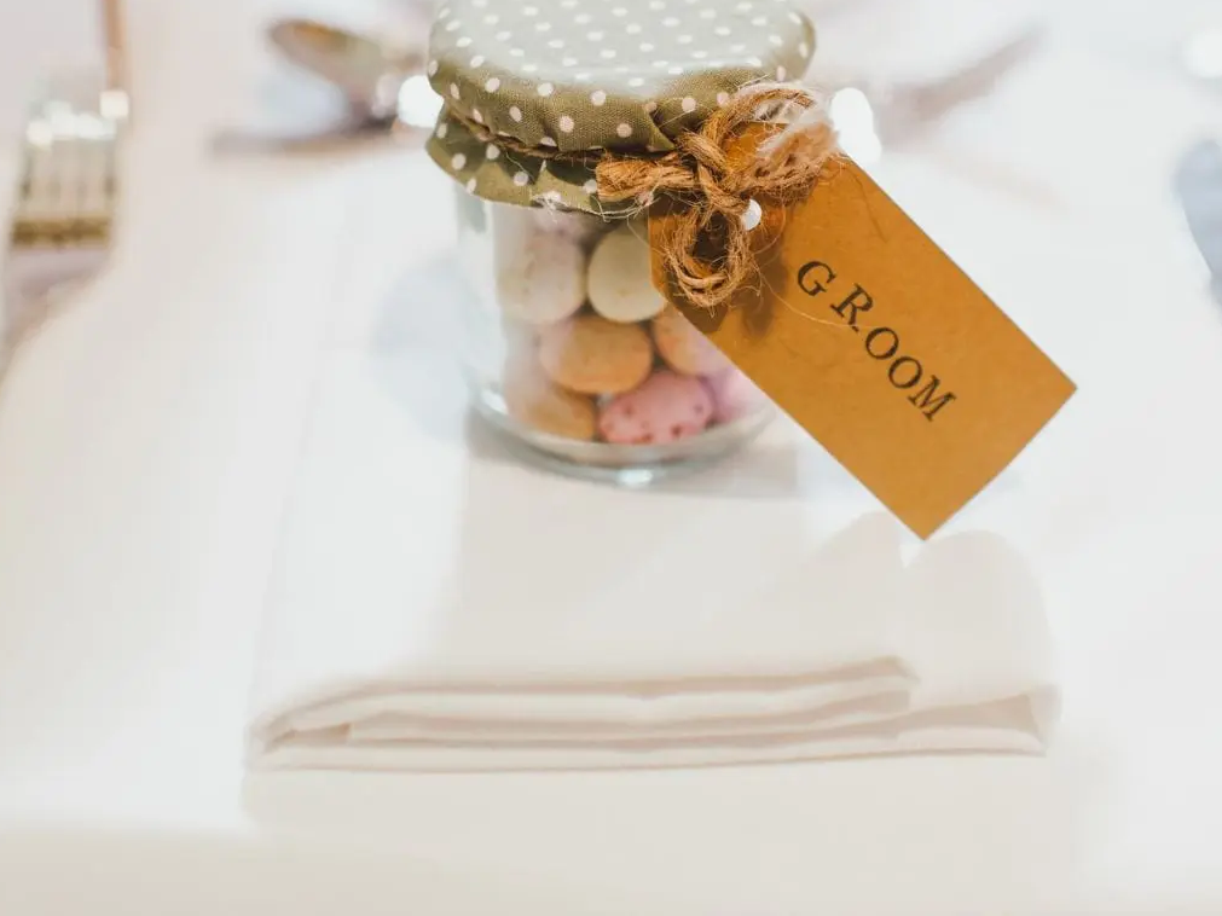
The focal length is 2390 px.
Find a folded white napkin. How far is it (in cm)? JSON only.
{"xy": [617, 607], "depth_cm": 40.7}
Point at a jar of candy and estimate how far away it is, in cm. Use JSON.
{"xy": [549, 209], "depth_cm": 40.9}
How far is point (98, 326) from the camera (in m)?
0.495
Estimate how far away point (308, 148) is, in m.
0.556
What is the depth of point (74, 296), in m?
0.503
